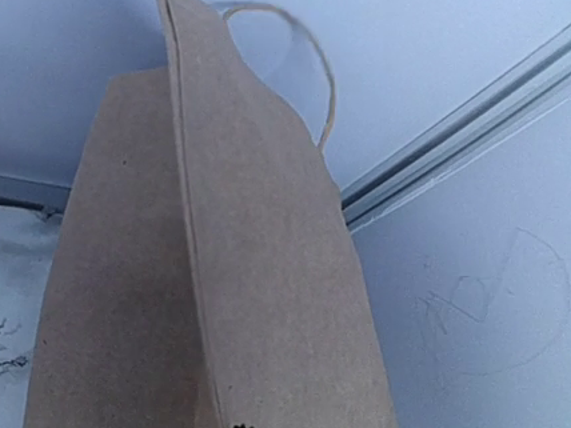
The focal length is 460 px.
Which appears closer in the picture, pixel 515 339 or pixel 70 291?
pixel 70 291

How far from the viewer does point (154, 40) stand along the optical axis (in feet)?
0.842

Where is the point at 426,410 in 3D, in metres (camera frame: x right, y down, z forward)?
(0.137, 0.182, 0.397)

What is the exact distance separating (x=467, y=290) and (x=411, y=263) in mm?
68

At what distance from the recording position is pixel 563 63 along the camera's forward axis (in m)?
0.329

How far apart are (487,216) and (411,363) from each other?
0.155 meters

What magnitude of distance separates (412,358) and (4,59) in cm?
42.0

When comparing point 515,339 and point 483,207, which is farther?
point 483,207

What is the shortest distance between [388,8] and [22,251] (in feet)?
1.006

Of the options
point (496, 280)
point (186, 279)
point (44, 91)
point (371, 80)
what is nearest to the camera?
point (186, 279)

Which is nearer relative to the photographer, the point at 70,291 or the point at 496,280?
the point at 70,291

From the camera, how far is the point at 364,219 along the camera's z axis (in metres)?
0.488

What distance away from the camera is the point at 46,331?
12.8 cm

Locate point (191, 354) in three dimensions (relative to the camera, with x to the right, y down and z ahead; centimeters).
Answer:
(-2.8, 4.3, 13.5)

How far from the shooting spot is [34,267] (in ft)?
0.972

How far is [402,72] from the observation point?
0.337m

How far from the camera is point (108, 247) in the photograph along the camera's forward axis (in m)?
0.144

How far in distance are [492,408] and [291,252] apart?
0.302m

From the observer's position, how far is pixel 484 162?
40.1cm

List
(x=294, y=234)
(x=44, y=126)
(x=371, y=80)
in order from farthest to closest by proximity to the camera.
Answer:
1. (x=371, y=80)
2. (x=44, y=126)
3. (x=294, y=234)

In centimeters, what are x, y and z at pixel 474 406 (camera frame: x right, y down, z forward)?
(17.2, 16.7, 36.4)

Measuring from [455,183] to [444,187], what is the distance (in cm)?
1.2

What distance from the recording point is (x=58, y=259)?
13.8 centimetres
